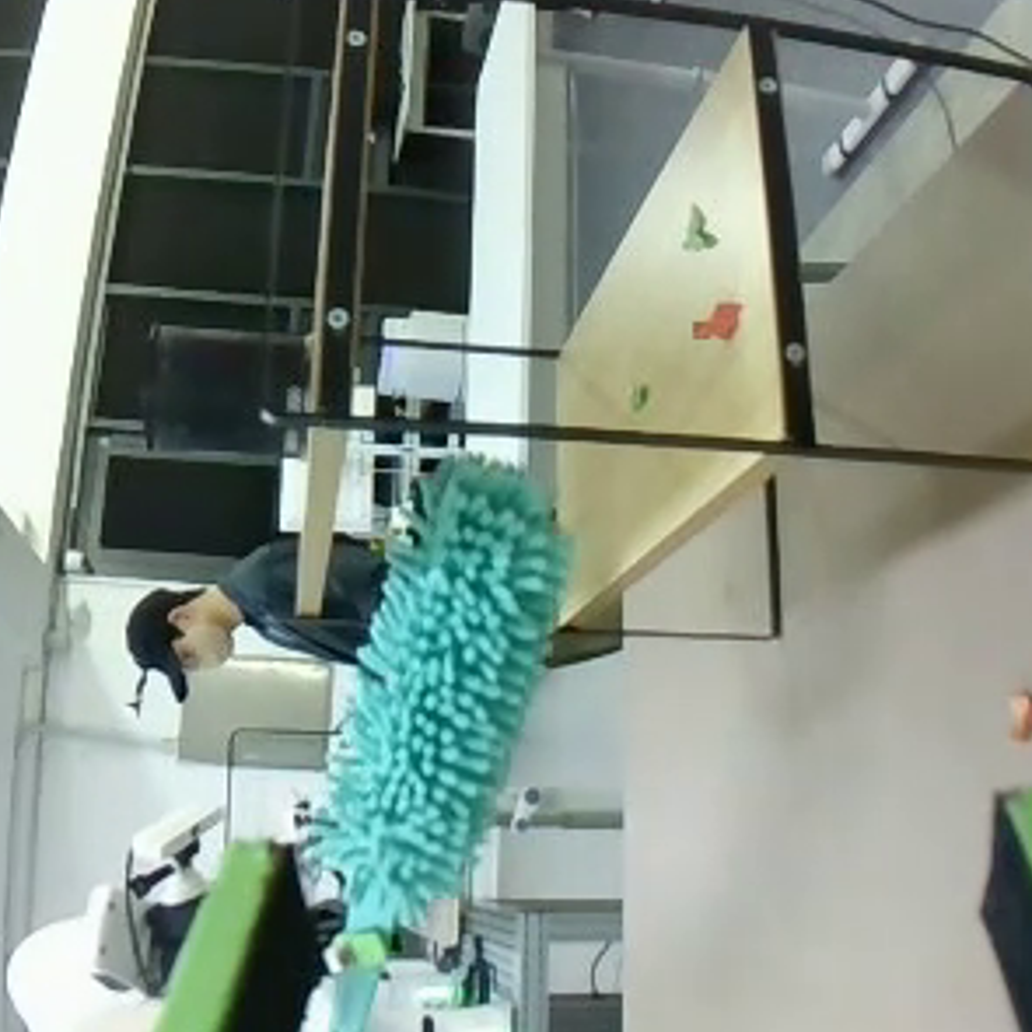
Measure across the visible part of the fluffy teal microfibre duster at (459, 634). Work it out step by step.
Actual size ≈ 26.6 cm
Opposite edges: (373, 928), (508, 468)
Size in pixels = √((508 − 373)² + (928 − 468)²) = 479 px
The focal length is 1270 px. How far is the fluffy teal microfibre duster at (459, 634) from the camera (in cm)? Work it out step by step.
Distance = focal length × actual size ÷ size in pixels = 1270 × 26.6 ÷ 479 = 70.5 cm
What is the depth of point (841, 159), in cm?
305.8
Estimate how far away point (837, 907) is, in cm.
77.5
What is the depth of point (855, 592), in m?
0.804
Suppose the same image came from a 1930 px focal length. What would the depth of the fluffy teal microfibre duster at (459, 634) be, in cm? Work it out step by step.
Distance = focal length × actual size ÷ size in pixels = 1930 × 26.6 ÷ 479 = 107.2 cm
